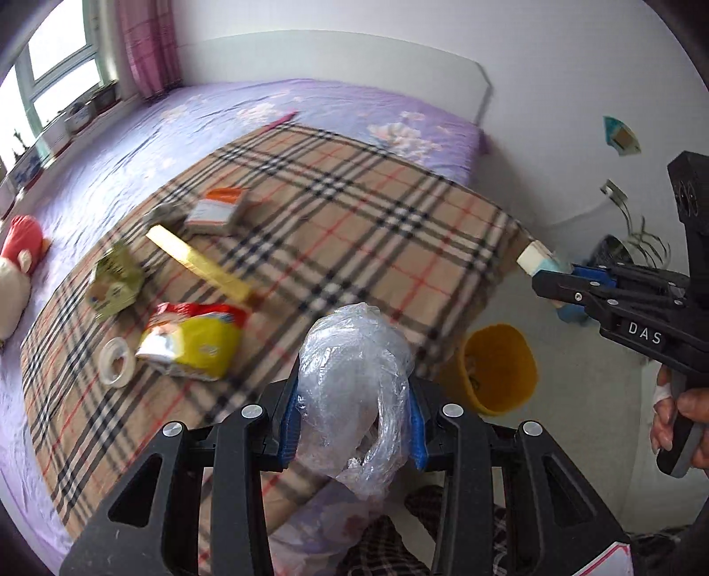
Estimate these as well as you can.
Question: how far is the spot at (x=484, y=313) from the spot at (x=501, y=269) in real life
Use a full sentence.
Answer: The actual distance between the spot at (x=501, y=269) and the spot at (x=484, y=313) is close to 916 mm.

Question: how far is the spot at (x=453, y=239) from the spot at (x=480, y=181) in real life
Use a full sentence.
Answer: The actual distance between the spot at (x=480, y=181) and the spot at (x=453, y=239) is close to 1132 mm.

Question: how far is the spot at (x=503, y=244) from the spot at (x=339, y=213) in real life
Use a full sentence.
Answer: The actual distance between the spot at (x=339, y=213) and the spot at (x=503, y=244) is close to 155 mm.

